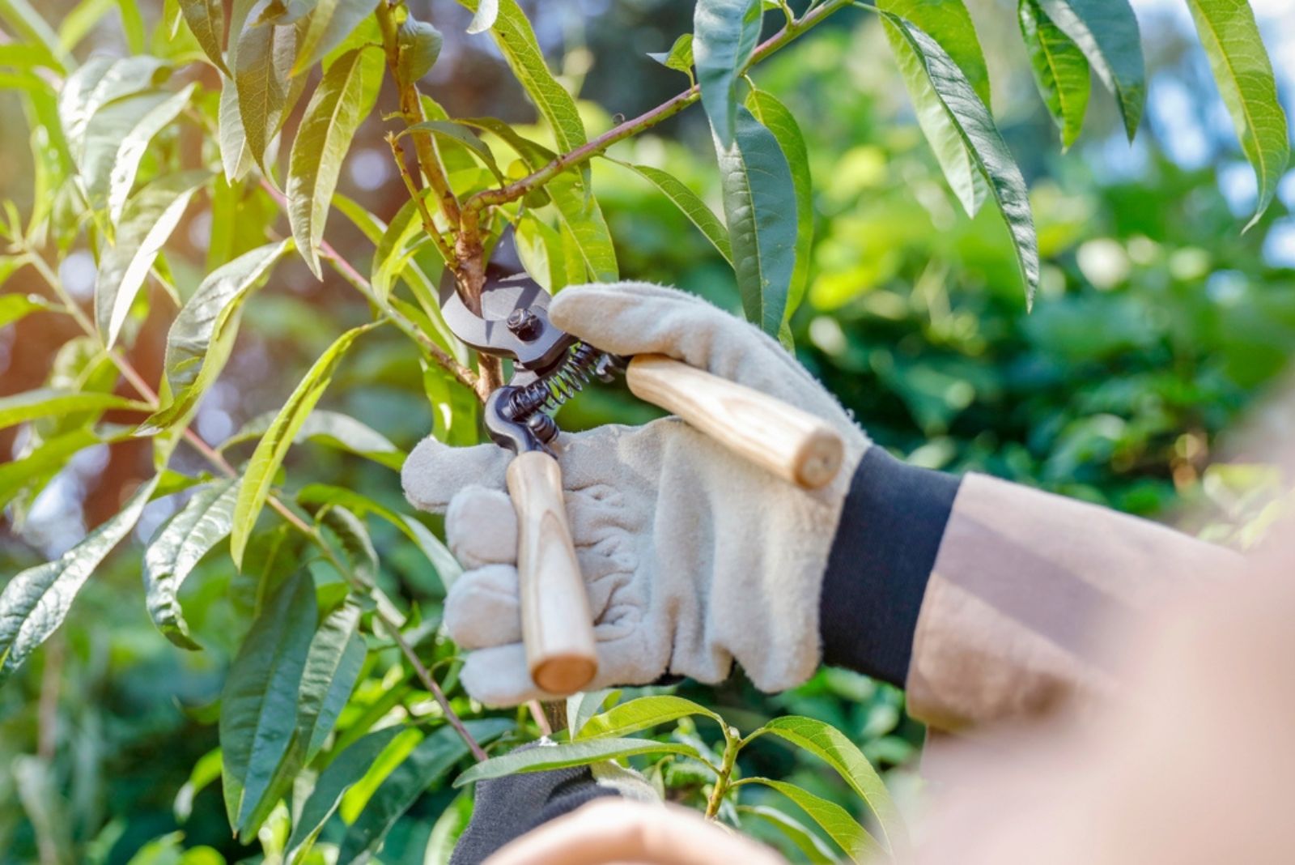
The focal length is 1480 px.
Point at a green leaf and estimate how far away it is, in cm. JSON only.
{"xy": [979, 144], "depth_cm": 59.8}
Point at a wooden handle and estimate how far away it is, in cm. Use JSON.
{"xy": [549, 581], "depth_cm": 51.9}
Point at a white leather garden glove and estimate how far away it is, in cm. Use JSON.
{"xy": [651, 519], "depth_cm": 60.4}
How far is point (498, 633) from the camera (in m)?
0.537
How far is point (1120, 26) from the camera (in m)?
0.554
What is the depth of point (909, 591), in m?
0.519
